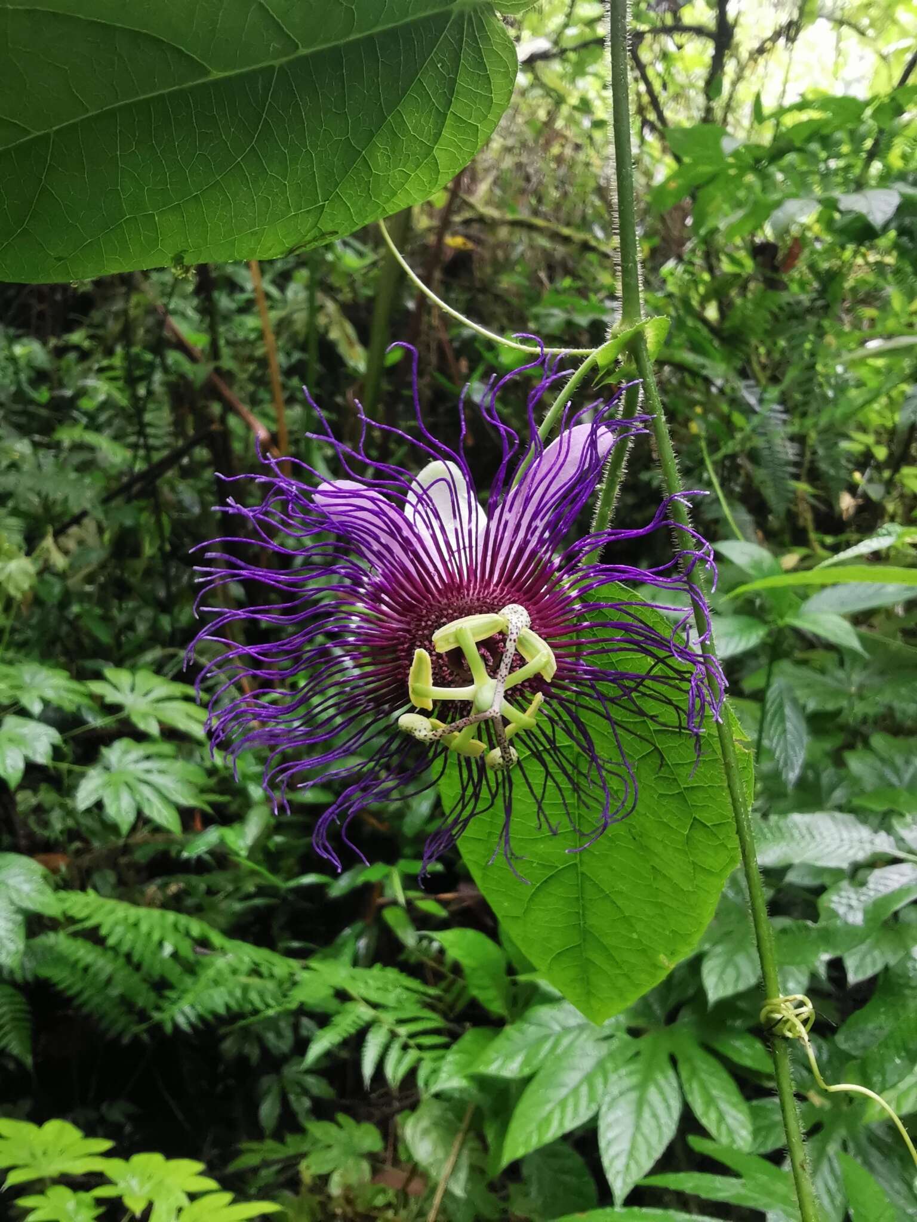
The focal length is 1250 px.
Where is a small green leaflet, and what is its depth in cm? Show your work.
Pixel: (639, 1116)
Edge pixels: (615, 1203), (659, 1036)
Size in the image = √((659 - 615)² + (1203 - 1036)²) = 173 px
True size ≈ 7.7 cm
Distance = focal length × true size / size in the image = 1250 × 7.7 / 173 = 55.6 cm
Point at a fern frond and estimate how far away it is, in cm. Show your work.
Pixel: (92, 980)
Edge pixels: (30, 941), (147, 1013)
Size in the image = √((147 - 30)² + (1013 - 941)²) = 137 px
True size ≈ 8.3 cm
Distance = focal length × true size / size in the image = 1250 × 8.3 / 137 = 75.7 cm
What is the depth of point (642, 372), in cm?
35.3
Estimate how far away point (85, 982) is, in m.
0.751
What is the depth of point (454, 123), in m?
0.342
